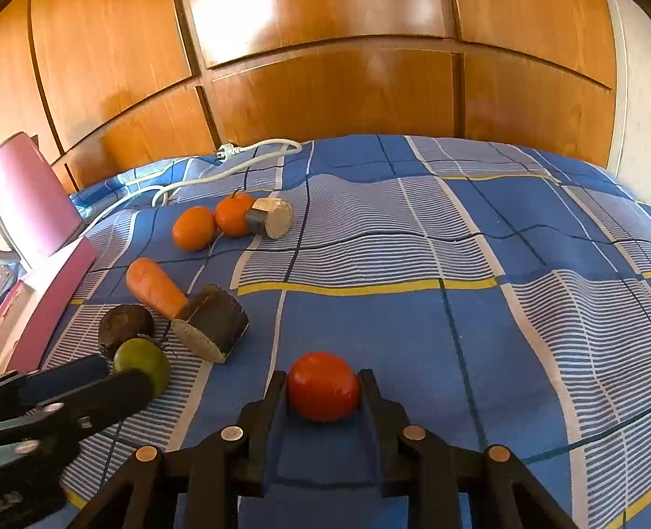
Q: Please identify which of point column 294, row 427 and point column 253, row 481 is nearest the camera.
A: point column 253, row 481
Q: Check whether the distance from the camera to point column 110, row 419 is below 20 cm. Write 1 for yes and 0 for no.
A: 1
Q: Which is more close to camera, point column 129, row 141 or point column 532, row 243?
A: point column 532, row 243
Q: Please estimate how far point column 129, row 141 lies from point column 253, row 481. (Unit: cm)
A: 56.3
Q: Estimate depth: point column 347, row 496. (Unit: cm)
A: 7.5
